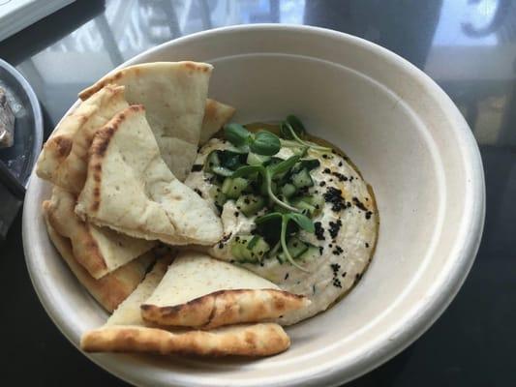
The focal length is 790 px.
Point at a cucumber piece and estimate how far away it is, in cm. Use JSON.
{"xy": [249, 248], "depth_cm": 38.2}
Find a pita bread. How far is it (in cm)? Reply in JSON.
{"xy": [177, 340], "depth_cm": 31.6}
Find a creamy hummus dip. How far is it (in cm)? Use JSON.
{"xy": [327, 239], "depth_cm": 39.2}
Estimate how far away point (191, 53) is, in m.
0.438
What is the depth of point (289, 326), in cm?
37.7
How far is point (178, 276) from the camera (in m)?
0.367
